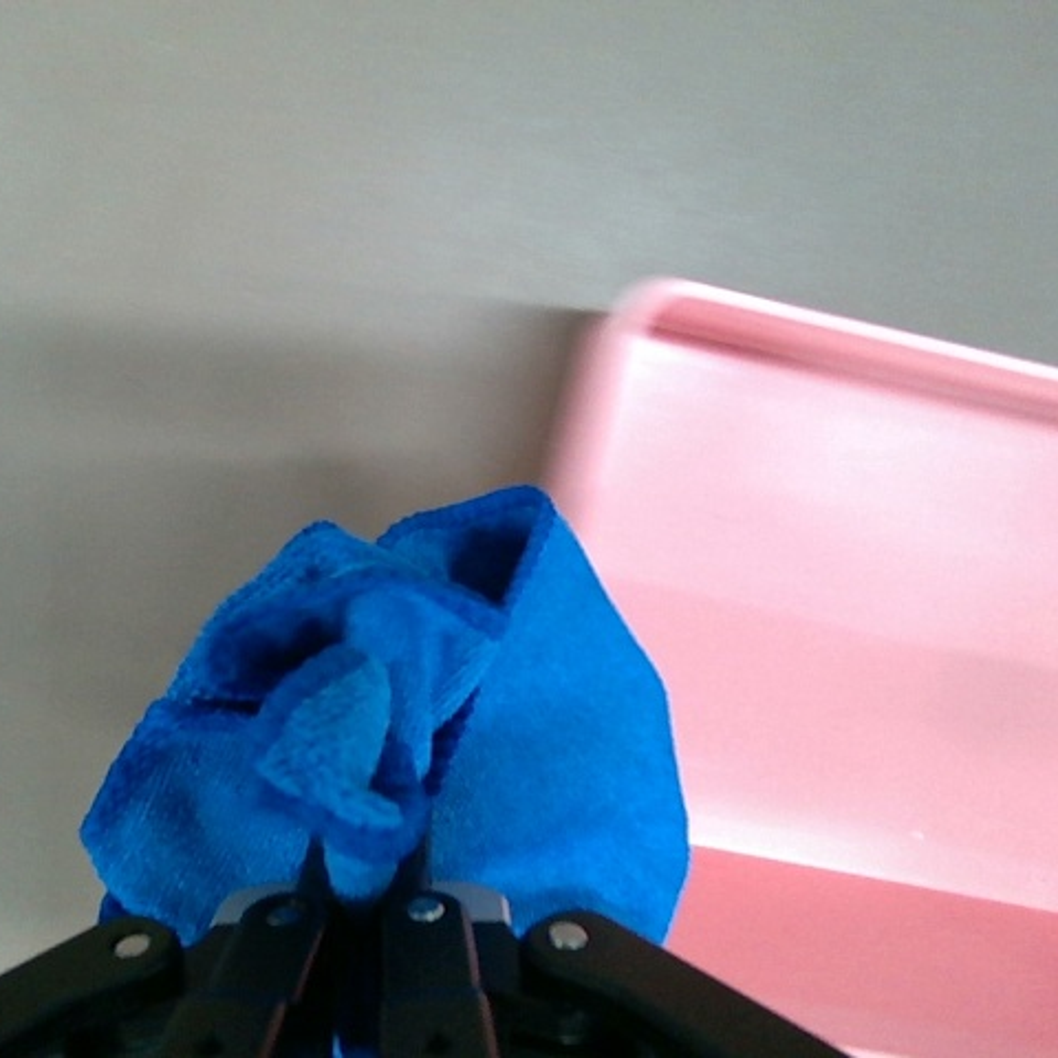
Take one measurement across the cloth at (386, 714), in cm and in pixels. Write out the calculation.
Actual span ~ 9.6 cm
Edge pixels: (146, 716), (666, 713)
Span in the image = sqrt((666 - 146)**2 + (716 - 713)**2) = 520 px
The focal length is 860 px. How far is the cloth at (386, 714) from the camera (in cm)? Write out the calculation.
Distance = focal length * actual span / span in the image = 860 * 9.6 / 520 = 15.9 cm
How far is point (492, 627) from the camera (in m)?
0.152
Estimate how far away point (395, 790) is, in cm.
13.7
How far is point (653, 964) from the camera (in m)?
0.103
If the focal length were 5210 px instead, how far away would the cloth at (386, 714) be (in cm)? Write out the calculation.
Distance = focal length * actual span / span in the image = 5210 * 9.6 / 520 = 96.2 cm
